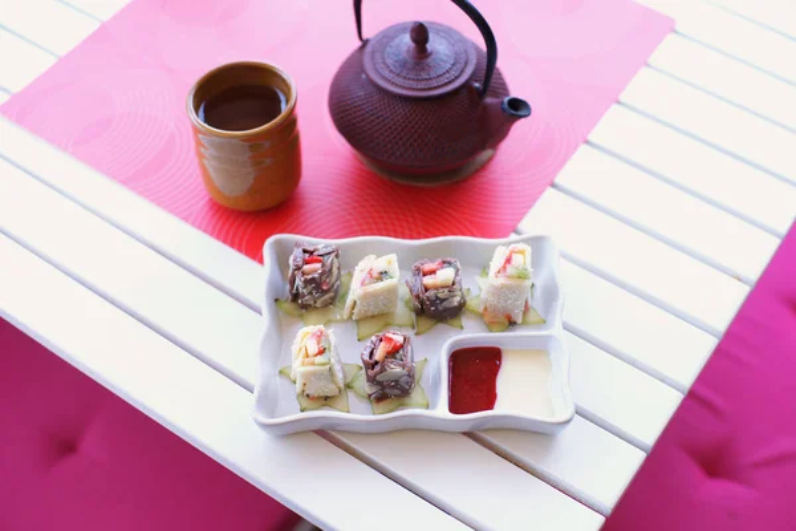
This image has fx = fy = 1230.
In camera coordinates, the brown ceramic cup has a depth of 929 mm.
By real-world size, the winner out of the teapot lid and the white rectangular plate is the white rectangular plate.
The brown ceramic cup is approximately 79 mm in width.
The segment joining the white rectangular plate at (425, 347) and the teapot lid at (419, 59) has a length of 220 mm.
